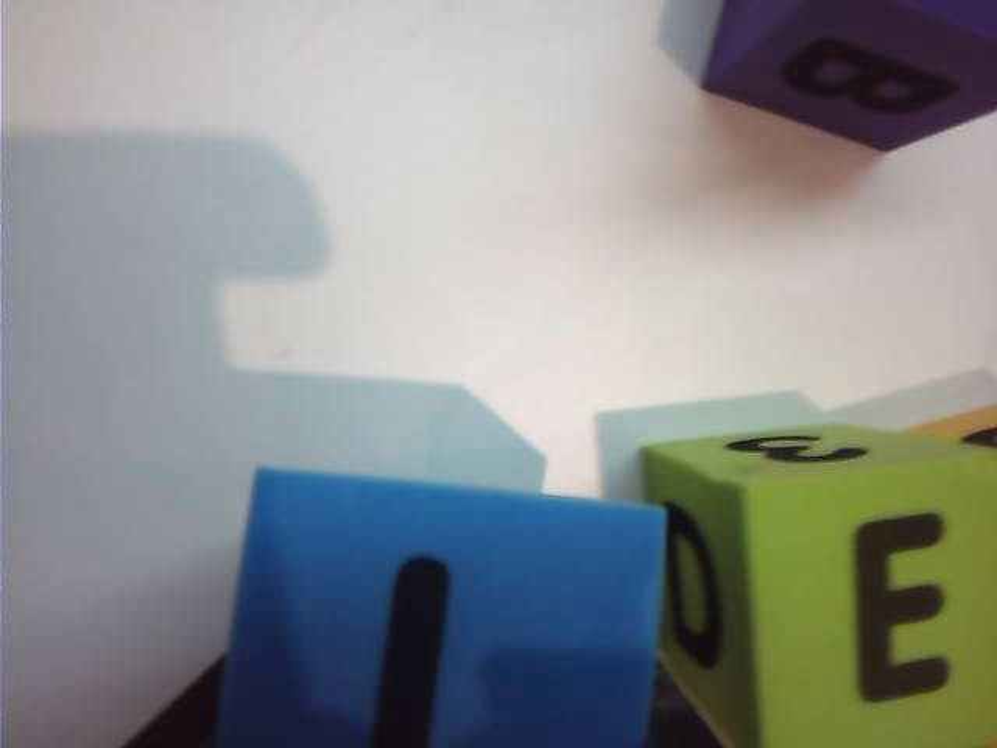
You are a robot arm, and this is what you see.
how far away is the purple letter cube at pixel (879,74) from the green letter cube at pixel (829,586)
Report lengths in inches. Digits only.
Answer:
4
